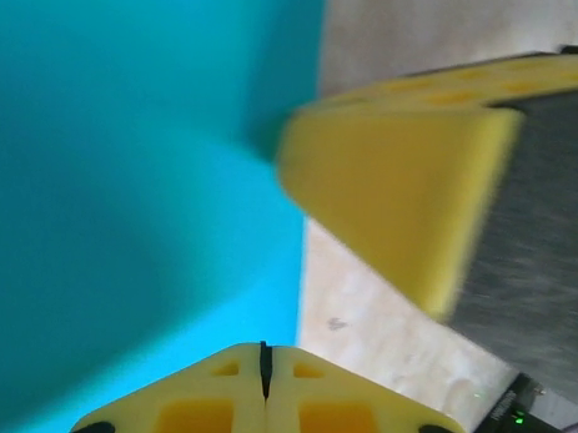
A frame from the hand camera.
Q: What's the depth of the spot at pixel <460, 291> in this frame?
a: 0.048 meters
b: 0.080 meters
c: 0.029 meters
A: b
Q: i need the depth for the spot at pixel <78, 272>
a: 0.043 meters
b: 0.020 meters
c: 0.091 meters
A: c
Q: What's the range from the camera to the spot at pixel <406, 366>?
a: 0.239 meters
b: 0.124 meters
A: a
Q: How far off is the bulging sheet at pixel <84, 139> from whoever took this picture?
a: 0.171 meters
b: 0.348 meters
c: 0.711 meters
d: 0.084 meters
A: d
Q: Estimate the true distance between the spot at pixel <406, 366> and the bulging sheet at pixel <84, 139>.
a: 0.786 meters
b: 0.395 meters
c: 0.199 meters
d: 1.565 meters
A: c
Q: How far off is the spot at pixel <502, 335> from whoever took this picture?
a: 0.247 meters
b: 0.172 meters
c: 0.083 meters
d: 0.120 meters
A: c
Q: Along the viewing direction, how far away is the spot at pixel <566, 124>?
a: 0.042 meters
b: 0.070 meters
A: b
